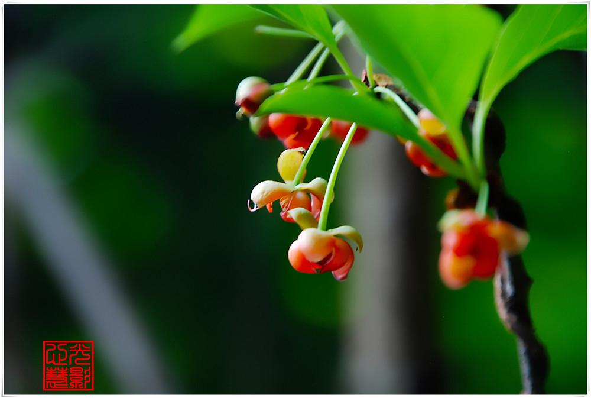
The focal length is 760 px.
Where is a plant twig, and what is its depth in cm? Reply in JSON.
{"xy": [512, 270], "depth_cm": 13.0}
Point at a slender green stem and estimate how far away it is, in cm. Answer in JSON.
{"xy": [333, 178], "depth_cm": 13.9}
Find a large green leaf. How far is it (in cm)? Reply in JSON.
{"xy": [352, 113], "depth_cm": 12.7}
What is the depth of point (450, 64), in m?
0.12
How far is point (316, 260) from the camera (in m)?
0.14
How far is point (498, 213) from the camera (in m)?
0.13
